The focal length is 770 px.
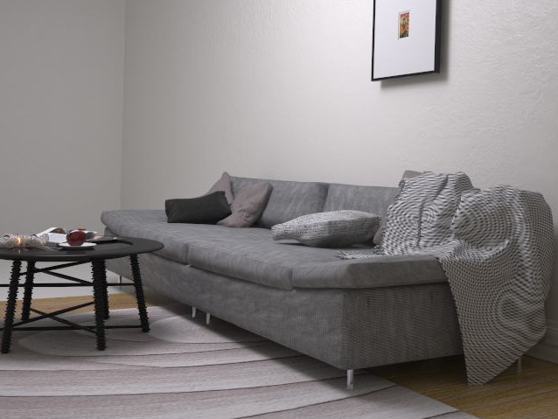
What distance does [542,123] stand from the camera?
135 inches

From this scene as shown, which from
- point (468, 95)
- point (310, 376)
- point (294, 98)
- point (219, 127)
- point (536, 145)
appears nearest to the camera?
point (310, 376)

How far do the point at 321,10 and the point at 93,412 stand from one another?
328 centimetres

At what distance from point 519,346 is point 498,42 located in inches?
58.7

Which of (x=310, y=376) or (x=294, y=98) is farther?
(x=294, y=98)

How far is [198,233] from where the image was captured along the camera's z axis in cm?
437

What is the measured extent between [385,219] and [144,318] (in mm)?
1260

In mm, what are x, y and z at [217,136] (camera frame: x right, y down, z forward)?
(-515, -610, 6517)

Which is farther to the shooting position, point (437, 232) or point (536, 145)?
point (536, 145)

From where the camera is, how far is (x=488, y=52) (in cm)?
372

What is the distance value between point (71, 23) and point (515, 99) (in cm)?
605

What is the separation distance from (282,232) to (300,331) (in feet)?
2.67

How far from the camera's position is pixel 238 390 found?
2.88 meters

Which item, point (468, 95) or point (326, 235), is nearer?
point (326, 235)

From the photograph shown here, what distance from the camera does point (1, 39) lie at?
26.5 feet

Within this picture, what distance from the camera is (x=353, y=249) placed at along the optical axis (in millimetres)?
3632

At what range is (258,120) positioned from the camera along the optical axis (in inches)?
231

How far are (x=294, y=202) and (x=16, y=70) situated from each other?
4719 mm

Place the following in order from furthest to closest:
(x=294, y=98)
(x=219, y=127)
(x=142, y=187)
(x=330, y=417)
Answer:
(x=142, y=187)
(x=219, y=127)
(x=294, y=98)
(x=330, y=417)

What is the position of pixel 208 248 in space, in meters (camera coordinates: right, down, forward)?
(-0.34, 0.19, 3.85)

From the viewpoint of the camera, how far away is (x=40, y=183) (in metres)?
8.35

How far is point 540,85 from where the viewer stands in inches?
135

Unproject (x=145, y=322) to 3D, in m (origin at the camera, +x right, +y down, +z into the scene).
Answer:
(-0.64, 0.54, 3.82)
